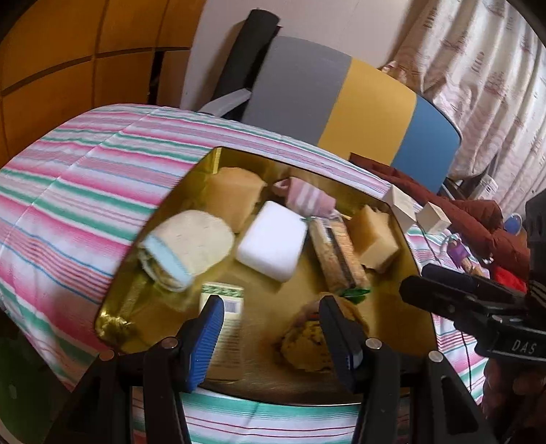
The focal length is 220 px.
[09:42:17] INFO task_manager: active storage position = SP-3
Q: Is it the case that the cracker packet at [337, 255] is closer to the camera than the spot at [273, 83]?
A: Yes
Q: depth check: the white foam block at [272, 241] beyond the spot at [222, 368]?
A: Yes
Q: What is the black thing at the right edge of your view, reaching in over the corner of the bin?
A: Part of your gripper
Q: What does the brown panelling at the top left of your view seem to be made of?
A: Wood
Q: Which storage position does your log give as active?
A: The log gives SP-3 as the active storage position.
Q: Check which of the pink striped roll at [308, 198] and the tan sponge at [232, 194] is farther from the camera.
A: pink striped roll
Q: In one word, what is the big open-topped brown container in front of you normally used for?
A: Storage
